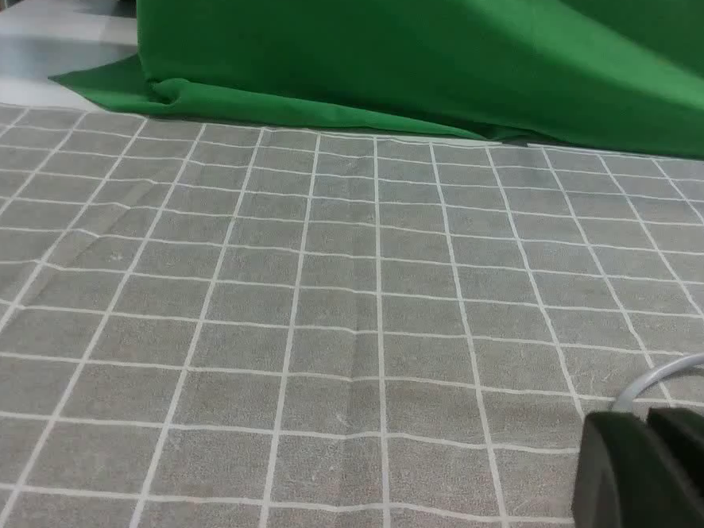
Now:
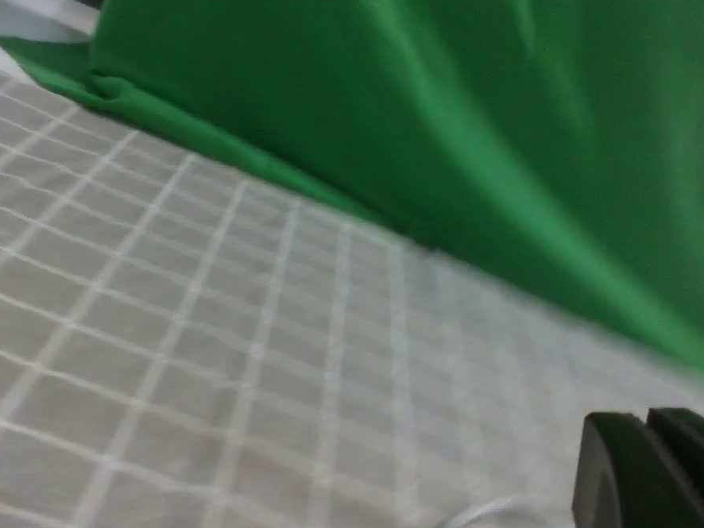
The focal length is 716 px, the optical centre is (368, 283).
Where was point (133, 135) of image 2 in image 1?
[204, 128]
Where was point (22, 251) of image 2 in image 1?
[140, 269]
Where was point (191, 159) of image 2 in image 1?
[263, 132]
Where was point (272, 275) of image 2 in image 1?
[372, 218]
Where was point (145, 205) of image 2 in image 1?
[235, 190]
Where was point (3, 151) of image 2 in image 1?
[95, 182]
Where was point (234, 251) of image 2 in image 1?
[328, 208]
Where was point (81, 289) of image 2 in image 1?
[203, 287]
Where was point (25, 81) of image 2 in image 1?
[94, 110]
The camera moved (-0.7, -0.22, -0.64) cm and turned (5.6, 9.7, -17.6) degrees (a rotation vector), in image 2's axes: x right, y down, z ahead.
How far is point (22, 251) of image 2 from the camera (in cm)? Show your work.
In image 1: (140, 269)
Lens distortion: small
Corrected for the turn = (140, 269) rotated by (-5.6, -9.7, 17.6) degrees = (5, 247)
Parallax in x = 5 − 22 = -17 px
Pixels from centre = 5 − 368 = -363 px
Depth = (focal length × move right − pixels from centre × move ahead) ÷ parallax = (716 × (-0.7) − (-363) × (-0.64)) ÷ (-17) = (-501.2 − 232.32) ÷ (-17) = -733.52 ÷ (-17) = 43.1 cm
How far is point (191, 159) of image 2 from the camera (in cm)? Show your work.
In image 1: (263, 132)
Lens distortion: small
Corrected for the turn = (263, 132) rotated by (-5.6, -9.7, 17.6) degrees = (181, 155)
Parallax in x = 181 − 191 = -10 px
Pixels from centre = 181 − 368 = -187 px
Depth = (focal length × move right − pixels from centre × move ahead) ÷ parallax = (716 × (-0.7) − (-187) × (-0.64)) ÷ (-10) = (-501.2 − 119.68) ÷ (-10) = -620.88 ÷ (-10) = 62.1 cm
